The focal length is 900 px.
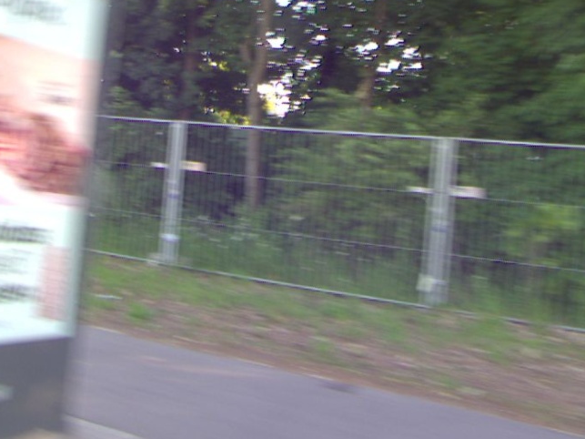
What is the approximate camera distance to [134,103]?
15.3 metres

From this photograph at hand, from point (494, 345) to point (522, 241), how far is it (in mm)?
2406

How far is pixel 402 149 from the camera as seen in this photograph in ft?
38.6

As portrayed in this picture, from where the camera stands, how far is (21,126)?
13.7ft

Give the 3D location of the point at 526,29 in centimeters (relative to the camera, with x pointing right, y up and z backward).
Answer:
(321, 254, -1289)

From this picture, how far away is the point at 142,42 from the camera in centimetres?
1759

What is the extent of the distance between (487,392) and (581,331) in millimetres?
2855

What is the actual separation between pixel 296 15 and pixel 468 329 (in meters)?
9.42

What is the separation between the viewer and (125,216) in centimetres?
1359

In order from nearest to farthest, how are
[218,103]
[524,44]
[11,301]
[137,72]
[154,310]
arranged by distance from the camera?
1. [11,301]
2. [154,310]
3. [524,44]
4. [137,72]
5. [218,103]

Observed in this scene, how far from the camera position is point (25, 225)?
4.24m

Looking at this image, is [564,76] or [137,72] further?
[137,72]

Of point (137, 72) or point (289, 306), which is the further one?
point (137, 72)

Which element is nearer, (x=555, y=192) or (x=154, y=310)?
(x=154, y=310)

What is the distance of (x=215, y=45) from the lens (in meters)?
18.9

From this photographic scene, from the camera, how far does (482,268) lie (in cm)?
1109

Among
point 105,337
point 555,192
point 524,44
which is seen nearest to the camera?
point 105,337

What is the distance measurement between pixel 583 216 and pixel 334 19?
6684 mm

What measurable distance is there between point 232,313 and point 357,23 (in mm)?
9803

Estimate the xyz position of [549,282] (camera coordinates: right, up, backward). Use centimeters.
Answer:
(269, -64, -988)

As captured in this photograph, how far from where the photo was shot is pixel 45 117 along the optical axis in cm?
430

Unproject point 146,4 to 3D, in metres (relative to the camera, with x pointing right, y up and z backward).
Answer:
(-2.85, 4.02, -17.17)

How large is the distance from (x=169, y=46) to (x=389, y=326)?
36.6ft
